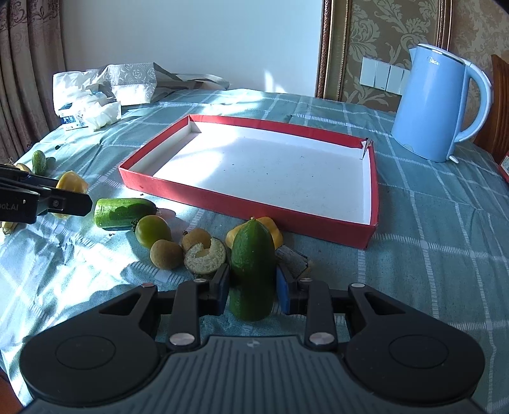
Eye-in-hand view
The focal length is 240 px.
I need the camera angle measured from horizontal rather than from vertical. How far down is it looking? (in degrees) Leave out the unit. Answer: 43
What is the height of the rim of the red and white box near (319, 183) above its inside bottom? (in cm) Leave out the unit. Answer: 3.1
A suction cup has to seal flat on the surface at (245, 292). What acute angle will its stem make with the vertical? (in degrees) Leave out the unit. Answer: 61
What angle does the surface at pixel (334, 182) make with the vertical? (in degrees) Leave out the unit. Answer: 88
